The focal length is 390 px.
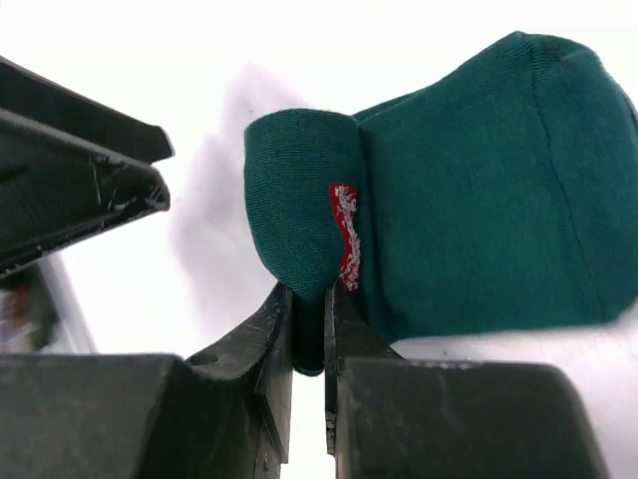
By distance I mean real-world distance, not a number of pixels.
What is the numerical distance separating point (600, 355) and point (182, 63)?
23.5 cm

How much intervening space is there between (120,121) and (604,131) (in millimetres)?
173

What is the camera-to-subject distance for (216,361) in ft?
0.237

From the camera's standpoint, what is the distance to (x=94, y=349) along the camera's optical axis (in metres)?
0.312

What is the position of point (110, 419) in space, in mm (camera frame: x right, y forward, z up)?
(-17, 31, -14)

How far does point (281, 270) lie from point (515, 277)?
0.071 m

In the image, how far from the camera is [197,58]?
212 millimetres

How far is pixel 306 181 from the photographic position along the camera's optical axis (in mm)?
124

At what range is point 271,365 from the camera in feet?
0.229

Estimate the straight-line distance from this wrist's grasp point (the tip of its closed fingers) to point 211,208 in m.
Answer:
0.090

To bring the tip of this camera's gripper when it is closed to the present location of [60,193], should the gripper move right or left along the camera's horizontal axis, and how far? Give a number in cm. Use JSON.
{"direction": "left", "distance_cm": 6.6}

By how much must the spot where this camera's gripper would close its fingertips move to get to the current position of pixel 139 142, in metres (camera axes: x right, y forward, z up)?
(-0.077, 0.020, 0.060)

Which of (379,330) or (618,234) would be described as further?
(379,330)

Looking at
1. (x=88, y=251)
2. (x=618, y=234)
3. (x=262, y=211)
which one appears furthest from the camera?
(x=88, y=251)

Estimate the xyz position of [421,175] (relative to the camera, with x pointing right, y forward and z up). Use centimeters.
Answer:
(3.2, 13.3, 2.1)

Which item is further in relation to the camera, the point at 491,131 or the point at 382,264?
the point at 382,264

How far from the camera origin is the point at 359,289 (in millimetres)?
135

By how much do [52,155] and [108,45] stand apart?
0.736ft

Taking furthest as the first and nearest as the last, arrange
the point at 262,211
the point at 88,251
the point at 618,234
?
the point at 88,251 > the point at 262,211 > the point at 618,234

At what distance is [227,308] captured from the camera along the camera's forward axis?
0.675ft

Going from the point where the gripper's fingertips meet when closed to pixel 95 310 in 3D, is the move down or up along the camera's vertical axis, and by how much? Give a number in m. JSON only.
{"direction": "down", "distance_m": 0.040}

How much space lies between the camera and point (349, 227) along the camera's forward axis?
0.130 m

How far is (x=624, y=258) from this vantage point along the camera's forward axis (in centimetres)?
10.1

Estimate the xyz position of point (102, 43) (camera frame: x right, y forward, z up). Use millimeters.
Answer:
(-162, 280, 140)

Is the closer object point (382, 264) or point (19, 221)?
point (19, 221)

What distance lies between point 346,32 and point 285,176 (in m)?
0.072

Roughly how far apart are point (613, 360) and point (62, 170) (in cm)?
15.7
